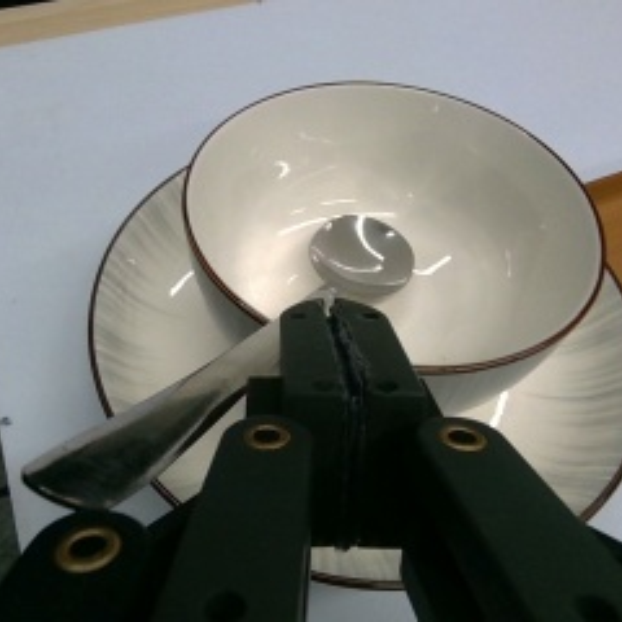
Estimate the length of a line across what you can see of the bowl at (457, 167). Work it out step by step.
True size ≈ 11.4 cm
Edges: (205, 138), (586, 313)
Size in the image = √((586 − 205)² + (313 − 138)²) = 419 px
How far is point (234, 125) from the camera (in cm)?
17.5
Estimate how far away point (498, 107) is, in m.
0.323
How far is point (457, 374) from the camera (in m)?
0.123
